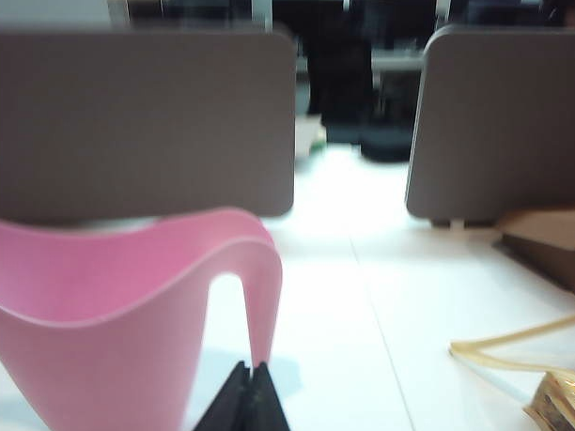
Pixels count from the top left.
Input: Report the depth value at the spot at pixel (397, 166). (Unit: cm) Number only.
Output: 112.2
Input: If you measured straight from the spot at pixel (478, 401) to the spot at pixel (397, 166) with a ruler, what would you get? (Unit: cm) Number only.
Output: 76.2
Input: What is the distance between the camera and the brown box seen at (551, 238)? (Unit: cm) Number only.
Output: 59.9
